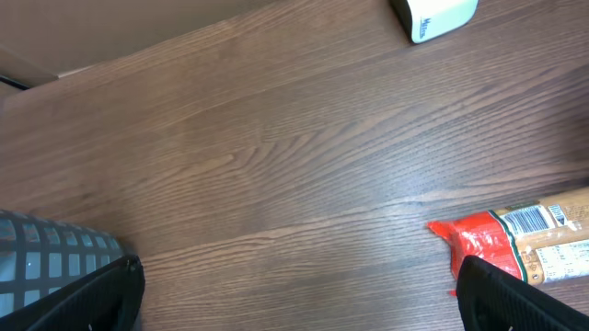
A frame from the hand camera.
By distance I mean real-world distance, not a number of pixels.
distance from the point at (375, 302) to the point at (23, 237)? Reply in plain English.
Best guess: 0.372 meters.
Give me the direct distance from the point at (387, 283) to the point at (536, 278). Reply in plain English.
I'd say 0.149 meters.
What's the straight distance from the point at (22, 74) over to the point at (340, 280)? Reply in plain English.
Just about 0.778 meters.
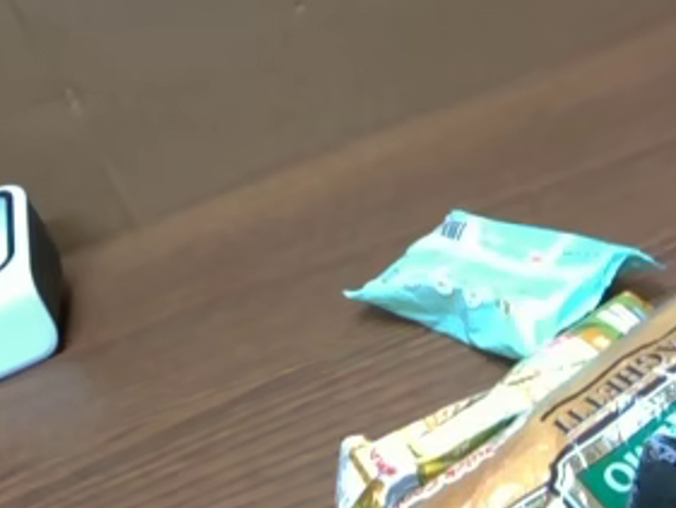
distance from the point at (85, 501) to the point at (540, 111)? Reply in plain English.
Best guess: 0.391 meters.
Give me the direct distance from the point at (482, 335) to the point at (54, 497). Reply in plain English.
I'd say 0.234 meters.
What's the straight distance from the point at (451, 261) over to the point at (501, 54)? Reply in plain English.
Just about 0.264 meters.
